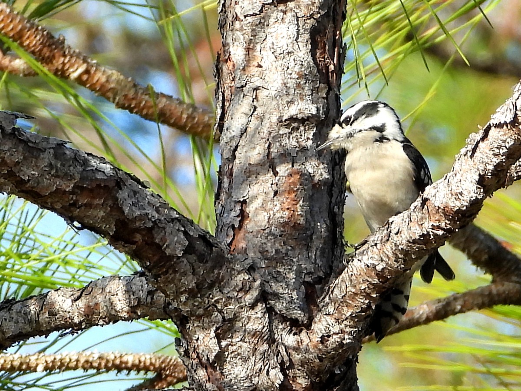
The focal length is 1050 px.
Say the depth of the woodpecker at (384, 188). Approx. 24.0 inches.
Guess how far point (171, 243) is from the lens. Approx. 16.8 inches.
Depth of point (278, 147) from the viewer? Approx. 19.7 inches.
